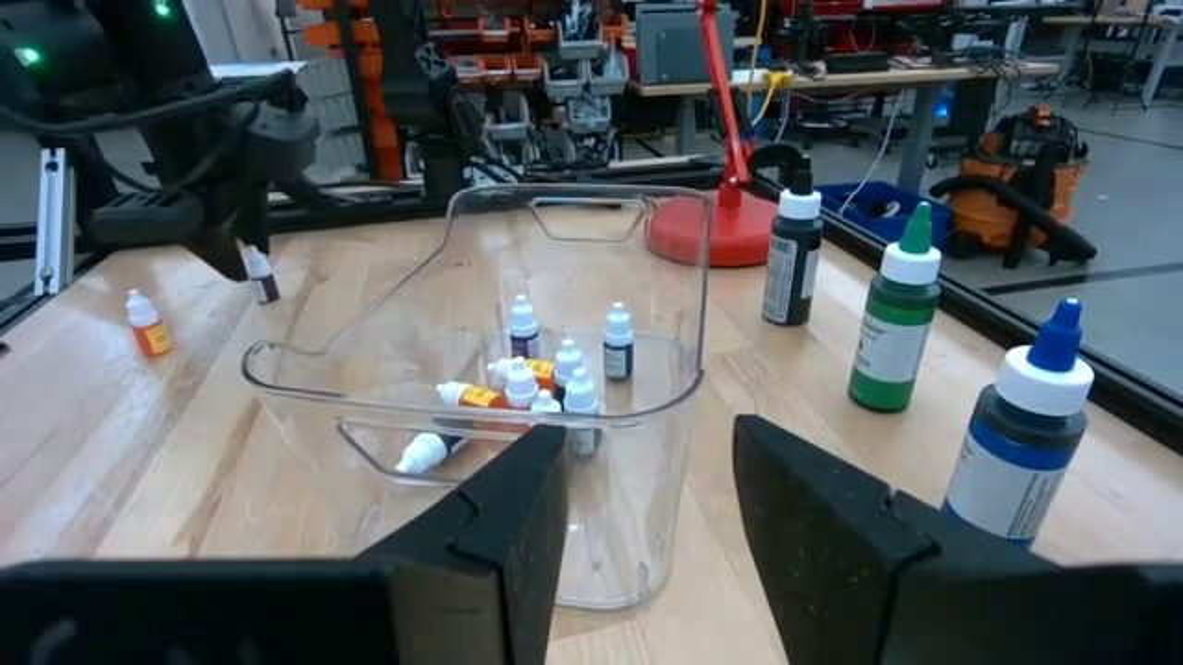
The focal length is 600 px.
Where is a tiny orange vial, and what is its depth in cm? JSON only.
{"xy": [143, 324], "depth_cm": 42.6}
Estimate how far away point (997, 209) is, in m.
2.097
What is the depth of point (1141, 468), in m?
0.301
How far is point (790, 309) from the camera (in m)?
0.437
